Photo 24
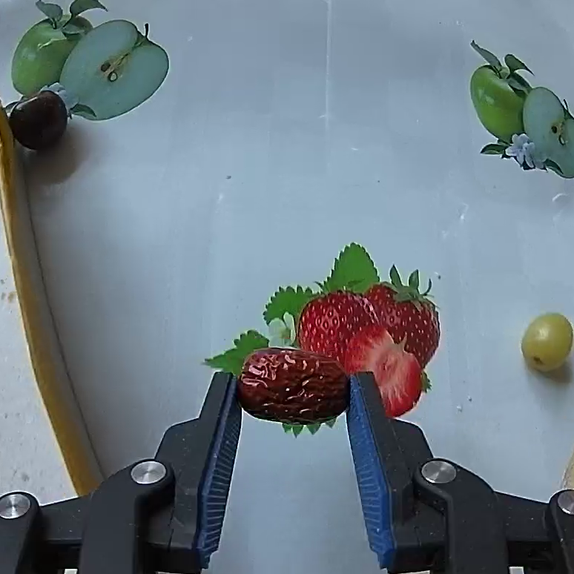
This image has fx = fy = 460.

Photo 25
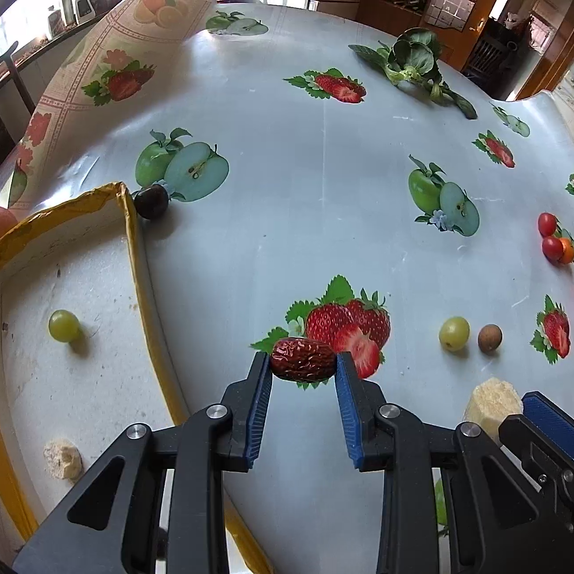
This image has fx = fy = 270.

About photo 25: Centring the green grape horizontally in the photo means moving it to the left.
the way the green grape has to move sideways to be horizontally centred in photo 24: left.
